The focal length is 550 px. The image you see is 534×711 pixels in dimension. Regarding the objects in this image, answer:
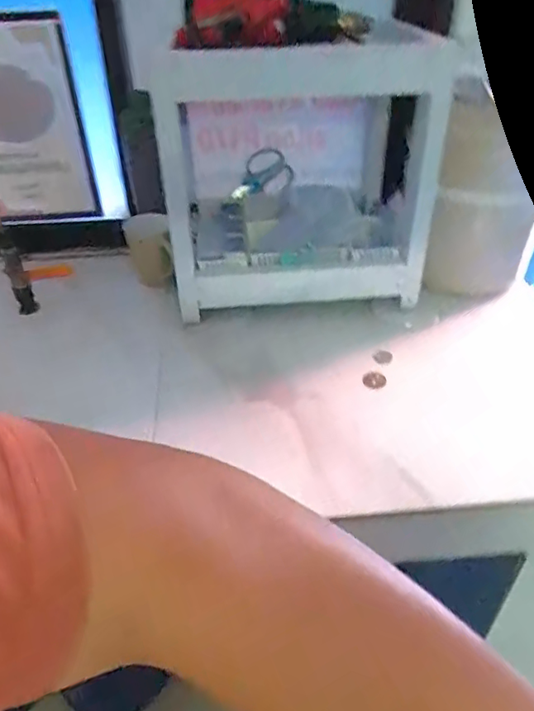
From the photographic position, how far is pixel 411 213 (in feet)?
2.519

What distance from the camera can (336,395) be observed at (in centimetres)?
67.6

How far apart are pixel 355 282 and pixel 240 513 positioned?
61.0 cm

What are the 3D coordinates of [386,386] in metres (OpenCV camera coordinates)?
(0.156, 0.040, 0.713)

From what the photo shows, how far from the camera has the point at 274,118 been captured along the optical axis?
3.129ft

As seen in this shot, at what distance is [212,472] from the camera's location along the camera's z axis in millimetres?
235

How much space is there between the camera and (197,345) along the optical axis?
2.609 feet

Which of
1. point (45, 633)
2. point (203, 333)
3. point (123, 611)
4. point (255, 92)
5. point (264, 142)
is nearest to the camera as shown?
point (45, 633)

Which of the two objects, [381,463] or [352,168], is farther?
[352,168]

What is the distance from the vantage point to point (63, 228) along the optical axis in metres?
0.958

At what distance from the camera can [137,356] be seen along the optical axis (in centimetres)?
80.2

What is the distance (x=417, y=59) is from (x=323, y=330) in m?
0.392

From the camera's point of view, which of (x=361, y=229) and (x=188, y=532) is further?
(x=361, y=229)

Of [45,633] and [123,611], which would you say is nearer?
[45,633]

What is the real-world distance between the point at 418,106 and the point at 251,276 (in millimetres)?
307

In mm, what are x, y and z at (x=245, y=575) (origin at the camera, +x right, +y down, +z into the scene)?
(-9, 92, 229)

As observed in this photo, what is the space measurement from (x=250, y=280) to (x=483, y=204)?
33.3 cm

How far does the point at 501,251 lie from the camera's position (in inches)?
31.67

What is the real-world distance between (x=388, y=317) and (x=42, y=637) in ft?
2.352

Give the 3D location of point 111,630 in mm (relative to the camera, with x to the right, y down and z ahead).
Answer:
(-61, 107, 212)

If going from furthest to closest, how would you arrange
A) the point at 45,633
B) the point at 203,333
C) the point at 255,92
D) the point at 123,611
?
the point at 203,333
the point at 255,92
the point at 123,611
the point at 45,633

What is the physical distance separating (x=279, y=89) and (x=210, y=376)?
0.402m

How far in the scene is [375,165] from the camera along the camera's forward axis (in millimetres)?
1016
